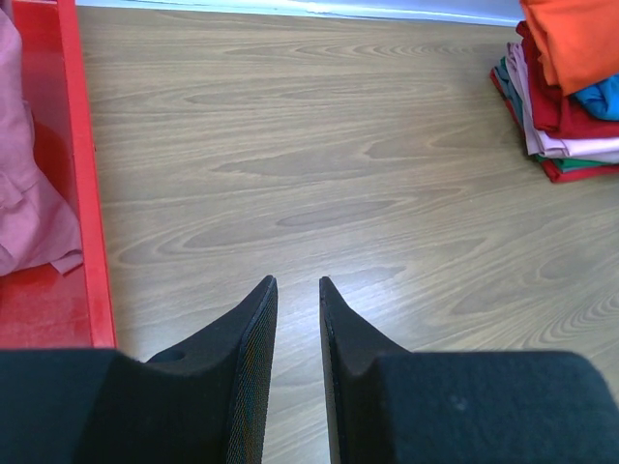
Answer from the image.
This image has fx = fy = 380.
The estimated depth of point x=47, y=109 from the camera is 0.37 meters.
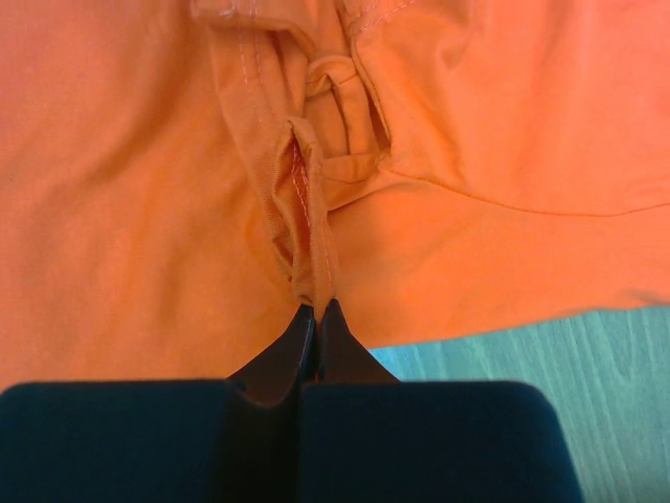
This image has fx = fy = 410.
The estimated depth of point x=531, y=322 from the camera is 0.21 meters.
